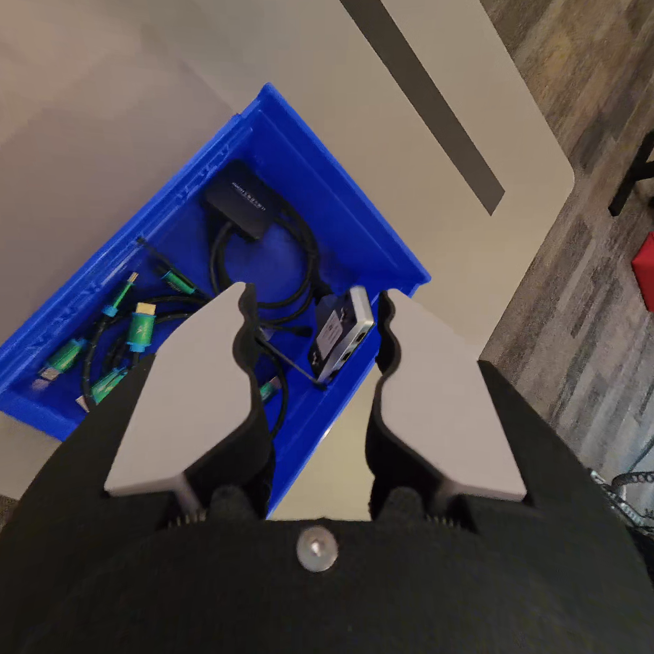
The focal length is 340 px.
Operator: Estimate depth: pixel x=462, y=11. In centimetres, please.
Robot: 43.1 cm
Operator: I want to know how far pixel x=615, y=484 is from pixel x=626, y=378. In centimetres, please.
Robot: 70.6 cm
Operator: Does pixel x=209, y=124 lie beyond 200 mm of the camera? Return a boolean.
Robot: true
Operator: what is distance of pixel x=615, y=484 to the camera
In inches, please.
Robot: 72.1 in
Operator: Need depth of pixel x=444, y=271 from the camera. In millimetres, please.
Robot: 467 mm
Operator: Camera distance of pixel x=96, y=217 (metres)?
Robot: 0.281 m
